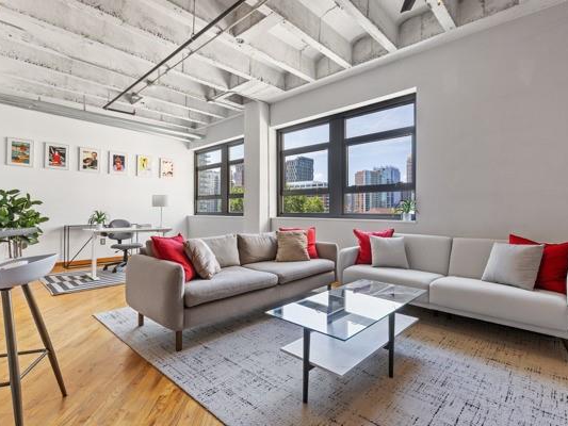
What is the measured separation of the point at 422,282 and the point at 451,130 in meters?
1.83

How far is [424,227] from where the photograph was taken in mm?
3591

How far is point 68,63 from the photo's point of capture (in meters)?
4.19

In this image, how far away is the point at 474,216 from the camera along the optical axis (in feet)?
10.5

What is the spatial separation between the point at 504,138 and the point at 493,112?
31 centimetres

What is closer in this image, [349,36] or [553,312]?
[553,312]

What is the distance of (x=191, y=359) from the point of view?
224cm

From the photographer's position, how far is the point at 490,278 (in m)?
2.61

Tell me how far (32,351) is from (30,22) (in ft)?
10.2

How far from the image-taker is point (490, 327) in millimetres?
2698

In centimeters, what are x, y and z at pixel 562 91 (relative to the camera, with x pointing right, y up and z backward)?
(259, 113, -269)

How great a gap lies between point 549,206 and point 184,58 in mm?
4191

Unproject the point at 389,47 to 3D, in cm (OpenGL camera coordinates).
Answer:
(123, 192, -344)

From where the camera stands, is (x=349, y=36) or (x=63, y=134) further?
(x=63, y=134)

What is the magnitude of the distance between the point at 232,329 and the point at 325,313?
112 cm

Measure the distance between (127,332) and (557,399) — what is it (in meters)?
3.12

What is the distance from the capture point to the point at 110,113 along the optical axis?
19.4 feet

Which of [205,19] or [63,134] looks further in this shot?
[63,134]

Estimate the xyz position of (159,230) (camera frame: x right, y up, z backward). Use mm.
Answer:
(-2109, -298, -5232)

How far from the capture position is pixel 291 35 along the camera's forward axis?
380cm

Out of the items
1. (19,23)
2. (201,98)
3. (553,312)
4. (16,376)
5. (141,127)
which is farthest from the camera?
(141,127)

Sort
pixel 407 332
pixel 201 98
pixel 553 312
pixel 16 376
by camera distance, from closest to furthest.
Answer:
pixel 16 376 < pixel 553 312 < pixel 407 332 < pixel 201 98

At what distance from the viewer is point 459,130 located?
3.31m
